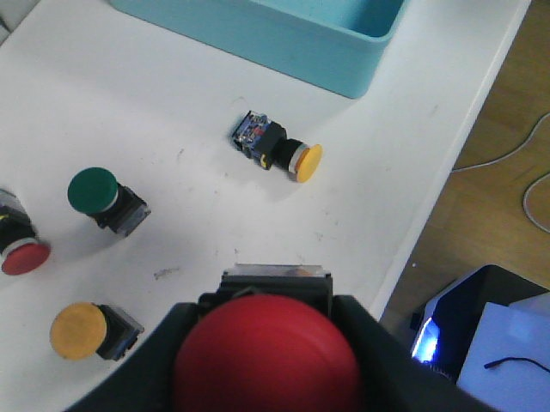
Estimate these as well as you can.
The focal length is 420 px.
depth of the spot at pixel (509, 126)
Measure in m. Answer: 1.268 meters
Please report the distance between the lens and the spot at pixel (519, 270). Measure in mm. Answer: 1131 millimeters
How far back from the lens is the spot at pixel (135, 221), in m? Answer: 0.366 meters
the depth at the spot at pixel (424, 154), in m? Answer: 0.396 meters
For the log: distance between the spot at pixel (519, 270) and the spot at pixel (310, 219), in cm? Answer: 99.1 centimeters
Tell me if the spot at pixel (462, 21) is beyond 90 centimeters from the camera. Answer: no
